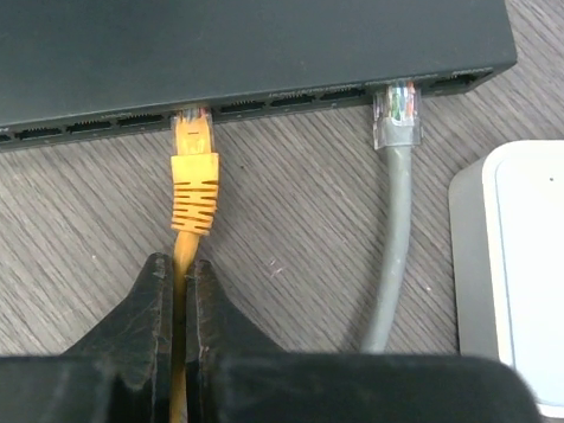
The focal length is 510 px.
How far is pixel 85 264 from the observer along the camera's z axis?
0.145 m

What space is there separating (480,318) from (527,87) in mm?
77

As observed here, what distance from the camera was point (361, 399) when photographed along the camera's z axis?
0.112ft

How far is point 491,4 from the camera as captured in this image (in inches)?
5.96

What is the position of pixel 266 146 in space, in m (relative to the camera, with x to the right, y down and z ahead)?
(-0.006, -0.020, 0.159)

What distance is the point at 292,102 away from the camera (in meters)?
0.157

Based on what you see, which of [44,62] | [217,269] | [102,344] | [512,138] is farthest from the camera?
[512,138]

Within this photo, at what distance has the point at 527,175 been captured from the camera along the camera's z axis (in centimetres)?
14.6

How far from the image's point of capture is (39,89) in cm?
12.9

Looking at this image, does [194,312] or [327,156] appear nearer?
[194,312]

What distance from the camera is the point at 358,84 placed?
0.145 meters

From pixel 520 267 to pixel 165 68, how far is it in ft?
0.344

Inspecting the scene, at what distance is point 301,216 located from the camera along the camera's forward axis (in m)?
0.158

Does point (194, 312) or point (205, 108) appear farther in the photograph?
point (205, 108)

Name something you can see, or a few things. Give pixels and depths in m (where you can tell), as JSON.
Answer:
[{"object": "orange plug", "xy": [194, 149], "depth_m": 0.142}, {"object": "grey plug", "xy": [396, 114], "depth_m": 0.154}, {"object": "orange cable", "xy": [178, 392]}, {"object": "grey cable", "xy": [397, 238]}]

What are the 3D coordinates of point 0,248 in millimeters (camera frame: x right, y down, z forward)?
(-83, 11, 141)

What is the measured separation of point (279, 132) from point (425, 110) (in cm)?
4.7

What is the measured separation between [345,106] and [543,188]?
5.7cm
